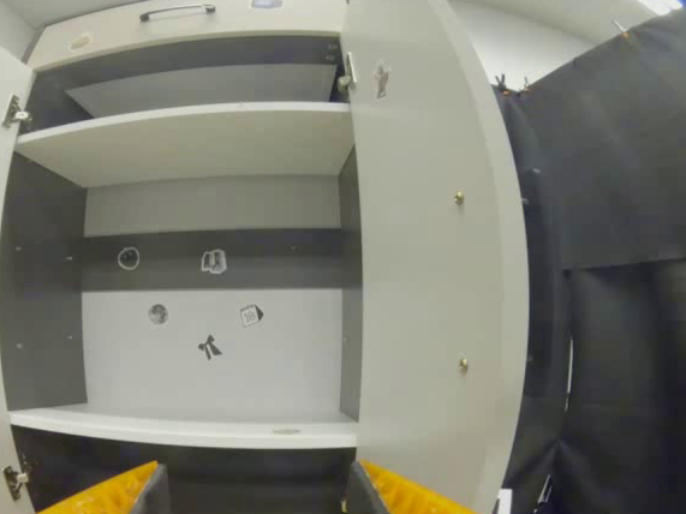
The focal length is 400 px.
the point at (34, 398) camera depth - 39.7 cm
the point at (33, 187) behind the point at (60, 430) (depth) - 11.1 cm
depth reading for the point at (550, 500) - 96.6 cm
